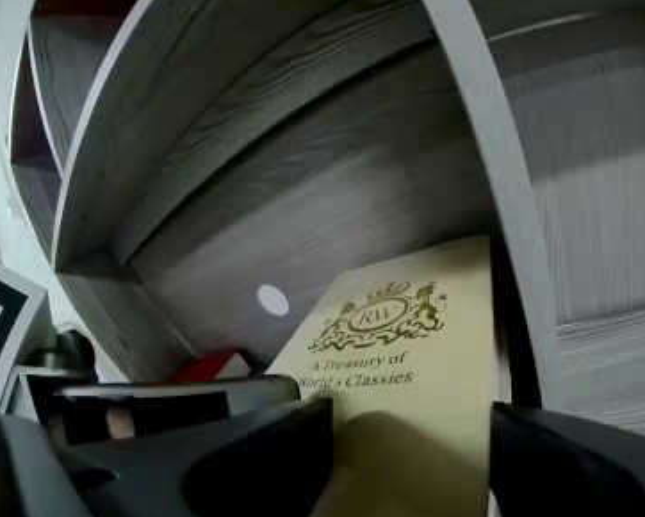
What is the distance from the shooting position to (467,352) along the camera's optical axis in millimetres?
93

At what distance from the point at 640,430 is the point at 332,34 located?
1.168 feet

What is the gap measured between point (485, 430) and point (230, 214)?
1.075 feet

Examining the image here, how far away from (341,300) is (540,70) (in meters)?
0.218

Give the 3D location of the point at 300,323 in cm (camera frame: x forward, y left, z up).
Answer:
(36.5, 3.1, -8.6)

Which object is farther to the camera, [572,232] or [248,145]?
[248,145]

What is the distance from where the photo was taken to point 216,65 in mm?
186

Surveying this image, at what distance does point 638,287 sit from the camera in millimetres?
134

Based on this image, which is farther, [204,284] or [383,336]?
[204,284]

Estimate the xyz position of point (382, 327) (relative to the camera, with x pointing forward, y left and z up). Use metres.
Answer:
(0.130, -0.029, -0.034)

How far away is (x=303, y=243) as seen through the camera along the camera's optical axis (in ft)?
0.976

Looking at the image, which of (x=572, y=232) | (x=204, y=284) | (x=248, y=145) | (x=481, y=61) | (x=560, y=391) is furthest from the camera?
(x=204, y=284)

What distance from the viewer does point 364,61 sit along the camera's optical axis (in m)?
0.172

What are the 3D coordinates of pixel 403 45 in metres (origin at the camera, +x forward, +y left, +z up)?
(0.154, -0.045, 0.149)

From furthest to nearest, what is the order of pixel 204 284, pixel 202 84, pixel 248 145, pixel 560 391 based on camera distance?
pixel 204 284, pixel 248 145, pixel 202 84, pixel 560 391

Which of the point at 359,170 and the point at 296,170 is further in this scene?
the point at 296,170

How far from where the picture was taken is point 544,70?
12.6cm

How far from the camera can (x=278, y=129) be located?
24.9cm

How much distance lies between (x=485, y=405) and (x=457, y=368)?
19 millimetres

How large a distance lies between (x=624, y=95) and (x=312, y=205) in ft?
0.942

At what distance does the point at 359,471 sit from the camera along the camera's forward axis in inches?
3.17

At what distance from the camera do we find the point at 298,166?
0.845ft

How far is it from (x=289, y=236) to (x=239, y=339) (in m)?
0.246
